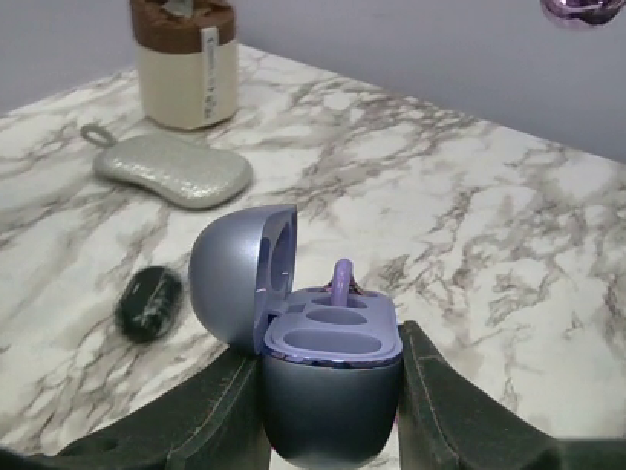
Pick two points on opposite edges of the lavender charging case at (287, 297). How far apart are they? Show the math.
True size ~ 5.3 cm
Edge pixels: (237, 211), (378, 452)
Size in the image = sqrt((378 - 237)**2 + (452 - 211)**2) = 279 px
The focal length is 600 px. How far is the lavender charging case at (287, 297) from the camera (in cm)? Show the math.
Distance = focal length * true size / size in the image = 600 * 5.3 / 279 = 11.4 cm
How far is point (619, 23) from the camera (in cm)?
64.7
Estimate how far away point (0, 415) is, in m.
0.362
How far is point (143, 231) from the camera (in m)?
0.516
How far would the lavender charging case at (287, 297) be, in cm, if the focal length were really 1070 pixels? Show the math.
Distance = focal length * true size / size in the image = 1070 * 5.3 / 279 = 20.3 cm
